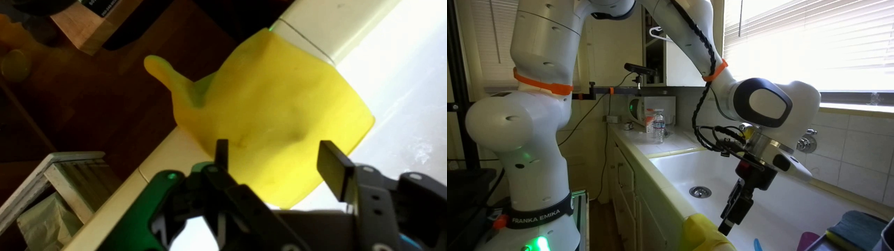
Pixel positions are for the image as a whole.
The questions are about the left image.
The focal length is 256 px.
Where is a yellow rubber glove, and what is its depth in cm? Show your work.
Location: (279, 105)
Endpoints: (205, 151), (300, 49)
Size in the image = √((300 − 205)² + (151 − 49)²) = 139 px
Physical size ≈ 9.5 cm
Distance from the camera = focal length × physical size / size in the image = 256 × 9.5 / 139 = 17.5 cm
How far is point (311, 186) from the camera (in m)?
0.221
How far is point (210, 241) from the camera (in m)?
0.223
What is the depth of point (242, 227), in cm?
8.3
